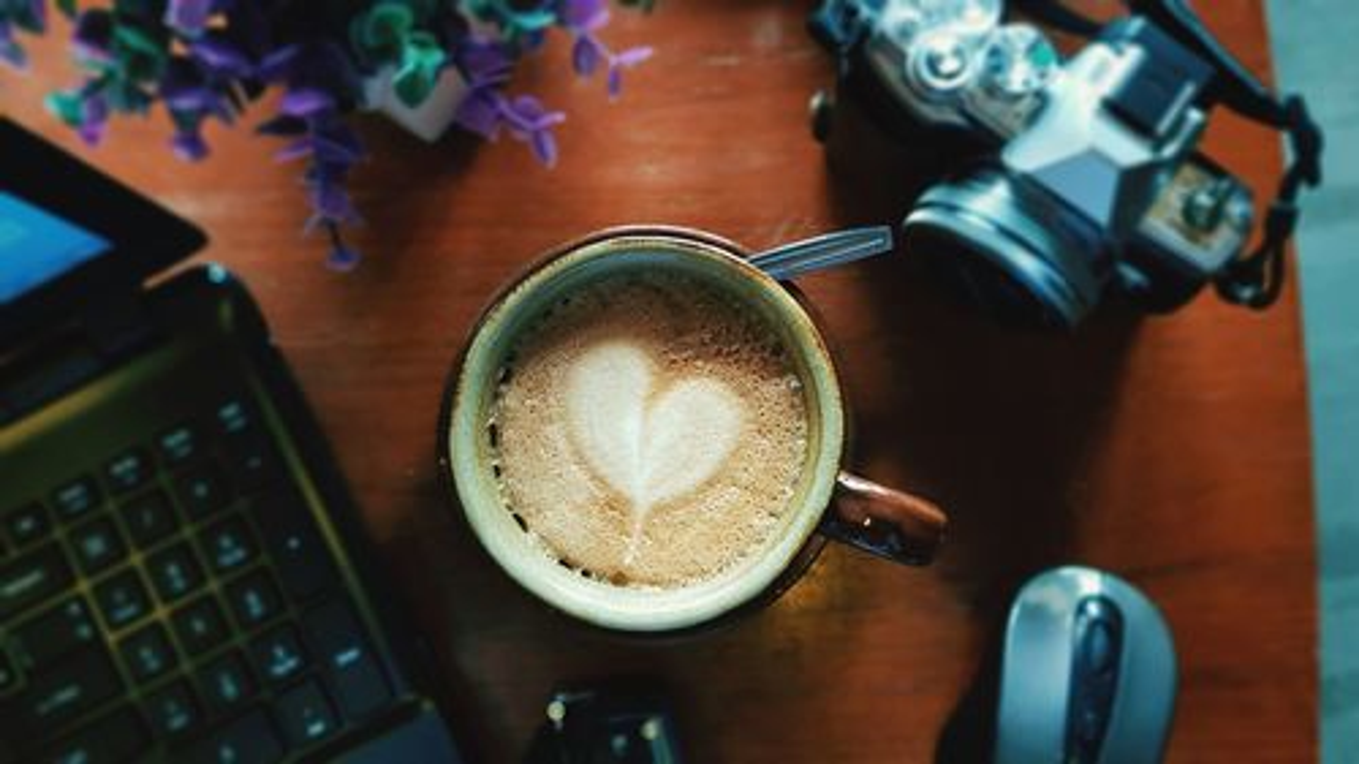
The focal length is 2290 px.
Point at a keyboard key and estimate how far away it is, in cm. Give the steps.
Location: (346, 659)
Edge pixels: (322, 607), (371, 710)
Apparent span = √((371 − 322)² + (710 − 607)²) = 114 px
Real span ≈ 3.3 cm
Depth = focal length × real span / apparent span = 2290 × 3.3 / 114 = 66.3 cm
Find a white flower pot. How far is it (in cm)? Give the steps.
Location: (425, 112)
Edge pixels: (365, 99), (457, 104)
Apparent span = √((457 − 365)² + (104 − 99)²) = 92 px
Real span ≈ 2.8 cm
Depth = focal length × real span / apparent span = 2290 × 2.8 / 92 = 69.7 cm
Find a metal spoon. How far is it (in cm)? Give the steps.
Location: (824, 251)
Edge pixels: (754, 265), (890, 237)
Apparent span = √((890 − 754)² + (265 − 237)²) = 139 px
Real span ≈ 4.0 cm
Depth = focal length × real span / apparent span = 2290 × 4.0 / 139 = 65.9 cm
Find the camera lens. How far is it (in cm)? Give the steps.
Location: (1004, 251)
Edge pixels: (920, 202), (1093, 303)
Apparent span = √((1093 − 920)² + (303 − 202)²) = 200 px
Real span ≈ 5.7 cm
Depth = focal length × real span / apparent span = 2290 × 5.7 / 200 = 65.3 cm
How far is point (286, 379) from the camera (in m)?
0.68
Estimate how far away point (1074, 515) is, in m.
0.69
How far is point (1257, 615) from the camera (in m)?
0.69
